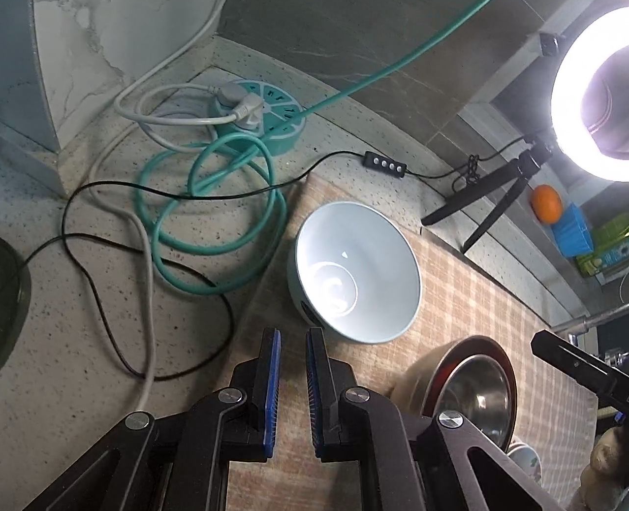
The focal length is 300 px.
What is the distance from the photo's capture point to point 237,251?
27.9cm

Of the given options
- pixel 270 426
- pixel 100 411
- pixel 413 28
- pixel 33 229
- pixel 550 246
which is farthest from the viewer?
pixel 550 246

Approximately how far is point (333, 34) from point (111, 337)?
421 millimetres

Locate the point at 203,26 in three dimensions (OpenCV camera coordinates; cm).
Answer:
(-14.0, -30.4, 29.5)

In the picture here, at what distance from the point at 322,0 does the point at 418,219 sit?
0.330m

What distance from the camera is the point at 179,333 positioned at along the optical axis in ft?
0.743

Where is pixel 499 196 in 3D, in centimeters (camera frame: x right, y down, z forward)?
(32.2, -10.1, 44.7)

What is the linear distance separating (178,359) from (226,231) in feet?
0.421

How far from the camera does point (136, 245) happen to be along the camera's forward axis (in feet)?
0.774

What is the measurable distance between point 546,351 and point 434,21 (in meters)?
0.365

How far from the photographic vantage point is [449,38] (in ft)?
0.911

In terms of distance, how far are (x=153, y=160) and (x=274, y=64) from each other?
227 mm

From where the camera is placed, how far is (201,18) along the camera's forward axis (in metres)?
0.279

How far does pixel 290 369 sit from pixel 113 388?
0.146 metres

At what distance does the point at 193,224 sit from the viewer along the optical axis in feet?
0.890

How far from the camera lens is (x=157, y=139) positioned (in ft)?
0.726

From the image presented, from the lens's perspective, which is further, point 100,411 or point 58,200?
point 58,200

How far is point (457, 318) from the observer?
0.327m

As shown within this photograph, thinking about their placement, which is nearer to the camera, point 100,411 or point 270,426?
point 270,426

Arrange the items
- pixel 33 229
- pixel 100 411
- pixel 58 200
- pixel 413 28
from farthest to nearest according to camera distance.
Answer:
1. pixel 413 28
2. pixel 58 200
3. pixel 33 229
4. pixel 100 411

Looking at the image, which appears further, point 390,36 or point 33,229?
point 390,36

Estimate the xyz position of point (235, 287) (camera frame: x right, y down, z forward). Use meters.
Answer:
(-0.066, 0.027, 0.246)

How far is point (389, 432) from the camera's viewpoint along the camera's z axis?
6.2cm
